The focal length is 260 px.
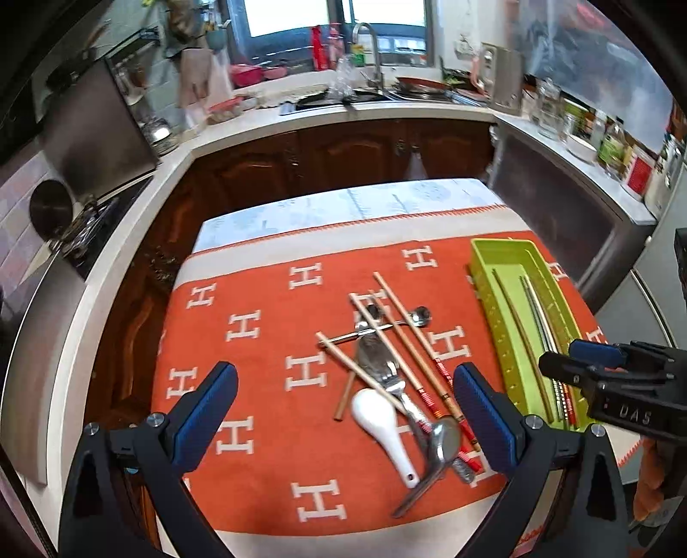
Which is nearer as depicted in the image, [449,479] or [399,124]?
[449,479]

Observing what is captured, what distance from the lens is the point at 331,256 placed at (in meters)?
0.41

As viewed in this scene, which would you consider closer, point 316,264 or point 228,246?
point 316,264

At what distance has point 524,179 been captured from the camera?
687mm

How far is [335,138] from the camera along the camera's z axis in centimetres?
75.8

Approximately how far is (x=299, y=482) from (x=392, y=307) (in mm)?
242

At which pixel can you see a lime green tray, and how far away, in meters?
[487,275], 0.302 meters

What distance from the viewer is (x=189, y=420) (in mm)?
70

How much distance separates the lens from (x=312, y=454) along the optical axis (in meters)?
0.23

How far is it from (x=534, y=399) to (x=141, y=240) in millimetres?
725

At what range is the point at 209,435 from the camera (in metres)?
0.08

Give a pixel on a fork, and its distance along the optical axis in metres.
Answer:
[389, 378], 0.270 metres

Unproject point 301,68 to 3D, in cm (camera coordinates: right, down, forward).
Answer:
(-20.4, -111.1, 95.6)

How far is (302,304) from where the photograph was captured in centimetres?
35.9

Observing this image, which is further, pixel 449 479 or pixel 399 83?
pixel 399 83

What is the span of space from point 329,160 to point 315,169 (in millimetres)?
55

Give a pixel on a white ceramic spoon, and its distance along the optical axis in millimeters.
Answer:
(384, 423), 236 millimeters

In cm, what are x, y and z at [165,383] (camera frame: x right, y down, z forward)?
(-24.5, 12.7, 29.2)

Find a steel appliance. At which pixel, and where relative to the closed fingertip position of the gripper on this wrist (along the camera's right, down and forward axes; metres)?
(558, 202), offset (0.653, -0.303, 0.431)

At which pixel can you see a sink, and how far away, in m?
[361, 97], 0.852 m

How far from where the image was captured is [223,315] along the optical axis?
0.36 metres

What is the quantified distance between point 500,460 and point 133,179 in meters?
1.01
